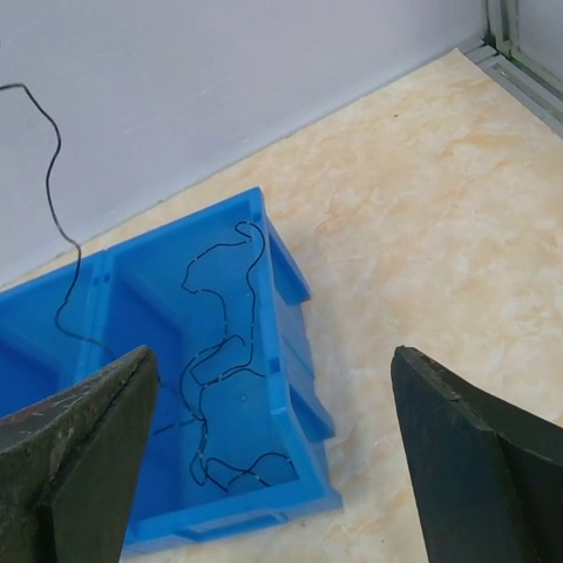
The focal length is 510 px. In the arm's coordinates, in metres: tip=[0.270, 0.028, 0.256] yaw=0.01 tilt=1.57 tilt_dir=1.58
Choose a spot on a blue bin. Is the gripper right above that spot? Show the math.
Blue bin: pixel (195, 292)
Spot straight below the gripper: (432, 545)
Offset right in the picture ~ -0.178 m
Offset up in the picture ~ 0.228 m
Picture right, in the arm's axes = (cos(yaw), sin(yaw)) = (cos(0.01), sin(0.01)) = (1.000, 0.010)
Picture up, in the arm's axes = (-sin(yaw), cos(yaw)) = (-0.010, 1.000)
Move = offset right * picture right + offset up * picture up = -0.178 * (1.000, 0.010) + 0.228 * (-0.010, 1.000) = (-0.180, 0.226) m
Target = tip + move = (0.270, 0.028) + (-0.180, 0.226) = (0.090, 0.254) m
Length of the move = sqrt((-0.180)**2 + 0.226**2) = 0.289 m
Lined up (within 0.02 m)? 0.289 >= 0.02, so no
